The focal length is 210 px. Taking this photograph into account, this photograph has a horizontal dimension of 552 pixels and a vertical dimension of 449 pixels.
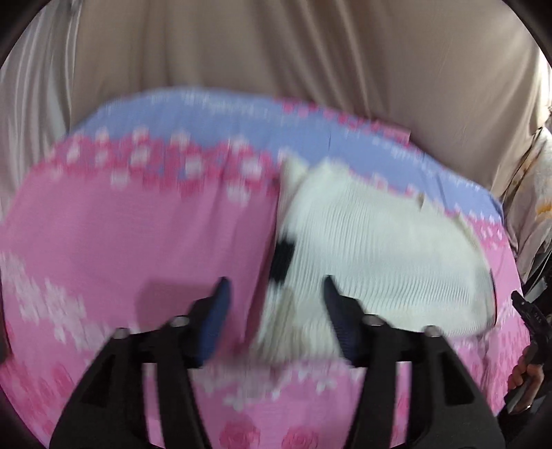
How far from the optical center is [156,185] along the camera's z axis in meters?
0.255

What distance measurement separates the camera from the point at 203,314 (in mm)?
82

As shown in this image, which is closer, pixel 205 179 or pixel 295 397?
pixel 295 397

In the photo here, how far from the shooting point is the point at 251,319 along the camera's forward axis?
187mm

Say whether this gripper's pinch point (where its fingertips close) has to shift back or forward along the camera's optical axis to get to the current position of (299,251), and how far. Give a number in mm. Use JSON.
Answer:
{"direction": "forward", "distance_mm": 75}

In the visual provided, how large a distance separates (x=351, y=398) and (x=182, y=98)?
56.4cm

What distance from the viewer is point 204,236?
0.227 m

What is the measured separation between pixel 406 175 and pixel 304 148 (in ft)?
0.838

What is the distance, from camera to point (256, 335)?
171 millimetres

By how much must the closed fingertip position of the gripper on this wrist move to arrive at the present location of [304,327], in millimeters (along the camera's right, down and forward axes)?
(27, 59, 47)

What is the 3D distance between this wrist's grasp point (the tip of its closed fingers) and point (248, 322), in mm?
82

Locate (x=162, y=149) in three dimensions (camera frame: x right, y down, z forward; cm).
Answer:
(-18.3, -12.3, 29.3)

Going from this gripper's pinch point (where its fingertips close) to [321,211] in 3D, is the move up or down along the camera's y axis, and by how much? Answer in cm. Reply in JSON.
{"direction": "up", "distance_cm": 5.0}

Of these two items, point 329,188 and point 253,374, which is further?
point 329,188

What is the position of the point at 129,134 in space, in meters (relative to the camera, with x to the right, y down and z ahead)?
(-0.274, -0.171, 0.302)

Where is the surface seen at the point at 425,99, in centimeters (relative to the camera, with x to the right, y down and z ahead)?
(40.1, -33.4, 38.1)

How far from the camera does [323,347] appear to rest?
17.1 centimetres

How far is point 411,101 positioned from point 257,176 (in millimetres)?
483

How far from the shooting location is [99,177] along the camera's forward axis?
0.794ft

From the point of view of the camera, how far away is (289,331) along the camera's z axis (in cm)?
17.6

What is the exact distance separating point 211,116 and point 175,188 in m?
0.186

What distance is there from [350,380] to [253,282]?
0.479 feet

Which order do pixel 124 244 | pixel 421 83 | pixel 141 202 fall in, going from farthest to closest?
1. pixel 421 83
2. pixel 141 202
3. pixel 124 244

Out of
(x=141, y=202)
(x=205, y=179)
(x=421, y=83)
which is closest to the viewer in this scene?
(x=141, y=202)

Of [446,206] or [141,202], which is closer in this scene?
[141,202]

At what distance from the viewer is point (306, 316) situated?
18.3 centimetres

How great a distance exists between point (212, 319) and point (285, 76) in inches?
22.14
